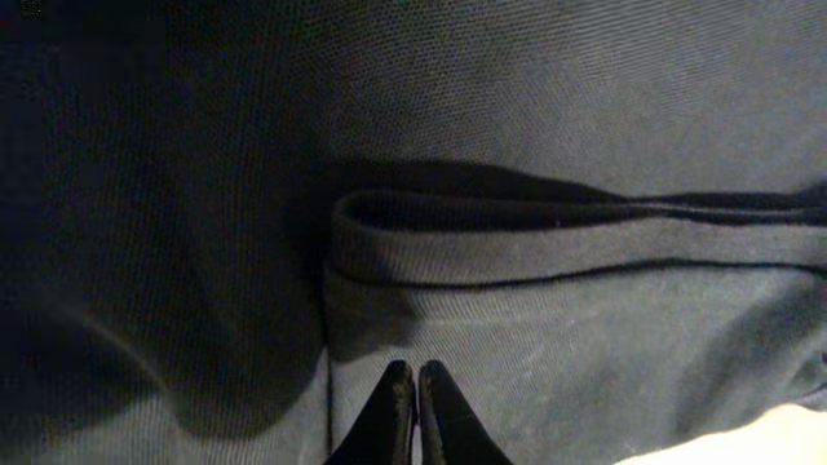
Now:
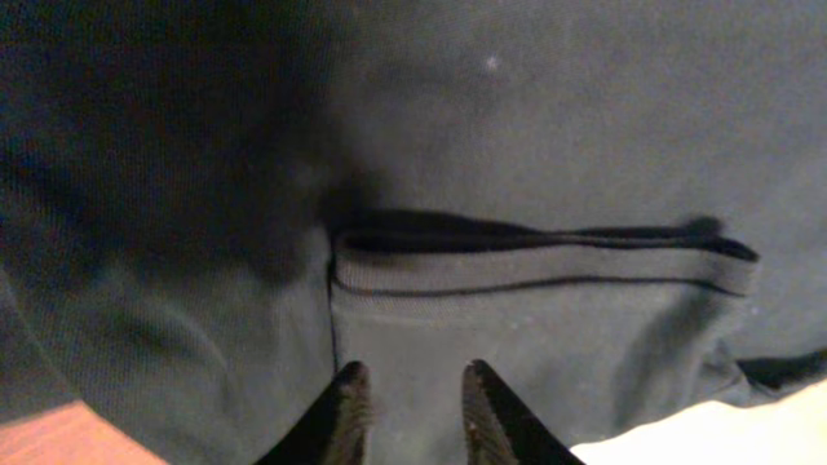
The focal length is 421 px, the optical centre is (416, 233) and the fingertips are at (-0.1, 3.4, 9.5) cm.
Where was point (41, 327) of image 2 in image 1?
out of view
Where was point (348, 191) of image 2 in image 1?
[350, 134]
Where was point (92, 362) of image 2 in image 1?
out of view
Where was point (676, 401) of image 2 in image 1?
[756, 408]
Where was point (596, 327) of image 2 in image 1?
[674, 323]
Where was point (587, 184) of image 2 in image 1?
[691, 132]
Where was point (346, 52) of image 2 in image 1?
out of view
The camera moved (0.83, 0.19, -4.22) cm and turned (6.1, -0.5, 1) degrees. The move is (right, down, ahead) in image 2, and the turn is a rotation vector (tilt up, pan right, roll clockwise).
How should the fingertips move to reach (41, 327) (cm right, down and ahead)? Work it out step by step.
Same point in image 1: out of view, so can't triangulate
Depth ~ 10.7 cm
Right of the camera ~ -9.7 cm
Down from the camera ~ 2.4 cm
From the fingertips = (right, down, depth) - fingertips = (-9.7, 2.4, 10.7) - (-0.1, 3.4, 9.5) = (-9.6, -1.0, 1.2) cm
Would the fingertips close on that exact spot? no
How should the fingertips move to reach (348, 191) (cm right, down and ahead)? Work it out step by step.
Same point in image 1: (350, 134)
Lens distortion: small, but the point shifts too little to triangulate reliably
Depth ~ 12.6 cm
Right of the camera = (x - centre x) * depth / focal length = (348 - 416) * 12.6 / 421 = -2.0 cm
Down from the camera = (y - centre y) * depth / focal length = (191 - 233) * 12.6 / 421 = -1.3 cm
From the fingertips = (right, down, depth) - fingertips = (-2.0, -1.3, 12.6) - (-0.1, 3.4, 9.5) = (-1.9, -4.7, 3.1) cm
Would the fingertips close on that exact spot? no
